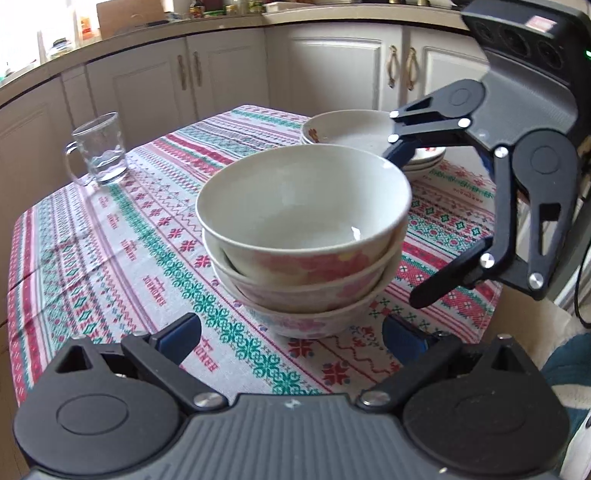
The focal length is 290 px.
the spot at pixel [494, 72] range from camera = 13.5 centimetres
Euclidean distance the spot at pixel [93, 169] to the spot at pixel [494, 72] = 49.5 centimetres
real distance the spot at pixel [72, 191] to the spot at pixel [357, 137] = 47.8 centimetres
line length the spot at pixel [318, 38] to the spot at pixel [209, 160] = 82.0 centimetres
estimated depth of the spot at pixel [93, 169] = 34.8 centimetres
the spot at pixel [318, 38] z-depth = 86.7 centimetres
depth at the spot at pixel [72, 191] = 37.3 centimetres
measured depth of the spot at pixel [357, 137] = 40.1 centimetres
